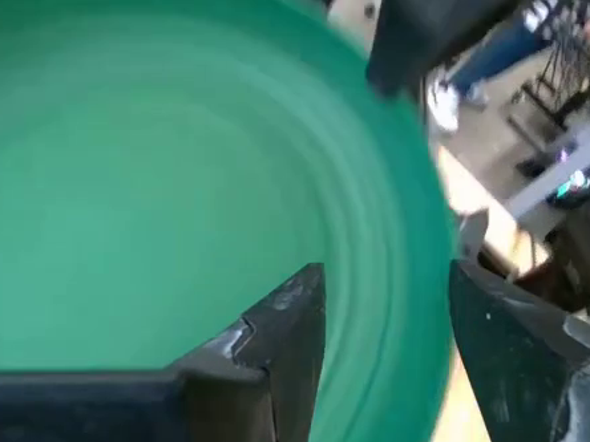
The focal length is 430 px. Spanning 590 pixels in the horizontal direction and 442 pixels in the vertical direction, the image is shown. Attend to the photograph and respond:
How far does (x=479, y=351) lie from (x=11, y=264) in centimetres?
18.0

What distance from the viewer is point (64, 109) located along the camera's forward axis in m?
0.202

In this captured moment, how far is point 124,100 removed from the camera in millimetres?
200

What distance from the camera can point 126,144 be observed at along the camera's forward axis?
0.648 ft

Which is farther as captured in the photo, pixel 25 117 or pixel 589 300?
pixel 589 300

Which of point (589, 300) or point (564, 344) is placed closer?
point (564, 344)

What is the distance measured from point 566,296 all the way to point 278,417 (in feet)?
1.252

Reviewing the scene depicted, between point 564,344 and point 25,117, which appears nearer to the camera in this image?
point 564,344

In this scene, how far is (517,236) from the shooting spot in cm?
51.5

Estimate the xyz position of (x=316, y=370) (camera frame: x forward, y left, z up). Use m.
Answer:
(0.094, -0.005, -0.032)

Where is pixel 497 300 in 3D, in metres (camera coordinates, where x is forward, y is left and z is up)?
(0.076, -0.037, -0.015)

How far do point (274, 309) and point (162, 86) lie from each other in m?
0.151

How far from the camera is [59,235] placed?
0.190 meters

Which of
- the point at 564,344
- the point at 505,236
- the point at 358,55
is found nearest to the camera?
the point at 564,344

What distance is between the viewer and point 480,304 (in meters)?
0.082

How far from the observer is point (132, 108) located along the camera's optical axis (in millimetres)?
200

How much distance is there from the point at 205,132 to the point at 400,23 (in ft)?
0.321

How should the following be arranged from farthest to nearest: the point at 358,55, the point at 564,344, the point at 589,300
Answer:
the point at 589,300 > the point at 358,55 > the point at 564,344

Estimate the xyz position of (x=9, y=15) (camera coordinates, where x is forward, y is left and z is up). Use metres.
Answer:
(0.194, 0.120, 0.087)

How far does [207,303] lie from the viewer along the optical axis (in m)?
0.180

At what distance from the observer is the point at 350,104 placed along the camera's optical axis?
0.566ft

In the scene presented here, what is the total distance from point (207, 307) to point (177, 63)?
107 mm

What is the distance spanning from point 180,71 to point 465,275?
0.517ft
